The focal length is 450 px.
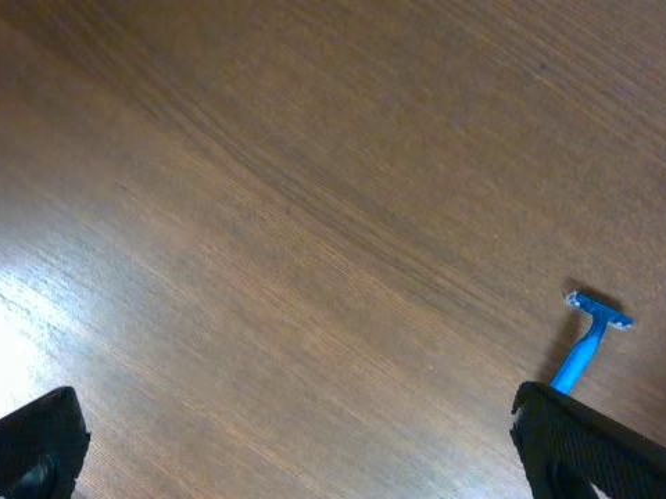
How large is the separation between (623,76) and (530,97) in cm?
6.3

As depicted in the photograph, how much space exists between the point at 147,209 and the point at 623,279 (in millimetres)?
354

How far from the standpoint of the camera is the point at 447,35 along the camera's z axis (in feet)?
1.072

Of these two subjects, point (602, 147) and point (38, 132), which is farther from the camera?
point (38, 132)

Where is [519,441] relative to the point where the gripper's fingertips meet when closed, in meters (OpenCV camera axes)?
(0.046, 0.007, 0.003)

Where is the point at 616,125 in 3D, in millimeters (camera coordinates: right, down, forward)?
(197, -86, 324)

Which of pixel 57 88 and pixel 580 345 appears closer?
pixel 580 345

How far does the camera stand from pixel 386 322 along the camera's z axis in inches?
13.34

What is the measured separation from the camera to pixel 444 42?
1.073 ft

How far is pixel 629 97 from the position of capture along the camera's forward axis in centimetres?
32.3

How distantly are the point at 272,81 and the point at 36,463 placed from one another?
30.6 centimetres

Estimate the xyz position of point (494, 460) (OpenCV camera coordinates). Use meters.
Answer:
(0.120, 0.157, 0.340)

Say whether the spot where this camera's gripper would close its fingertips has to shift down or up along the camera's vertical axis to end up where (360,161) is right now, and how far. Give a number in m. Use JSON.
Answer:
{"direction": "up", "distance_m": 0.099}

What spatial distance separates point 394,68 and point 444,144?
66 mm

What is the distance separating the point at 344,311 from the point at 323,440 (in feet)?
0.336

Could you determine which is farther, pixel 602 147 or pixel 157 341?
pixel 157 341

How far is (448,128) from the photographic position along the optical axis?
33.0cm

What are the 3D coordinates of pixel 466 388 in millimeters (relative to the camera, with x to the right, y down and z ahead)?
(98, 103, 338)

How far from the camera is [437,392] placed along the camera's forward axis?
340 millimetres

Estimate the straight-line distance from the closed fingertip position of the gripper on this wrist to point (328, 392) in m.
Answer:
0.261

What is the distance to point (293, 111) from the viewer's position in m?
0.334

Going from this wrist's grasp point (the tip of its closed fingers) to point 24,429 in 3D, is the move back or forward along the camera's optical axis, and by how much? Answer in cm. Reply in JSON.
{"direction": "back", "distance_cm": 2.3}

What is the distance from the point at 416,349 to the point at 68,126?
323mm

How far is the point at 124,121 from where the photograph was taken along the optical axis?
1.121 feet

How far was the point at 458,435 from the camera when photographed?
1.118ft
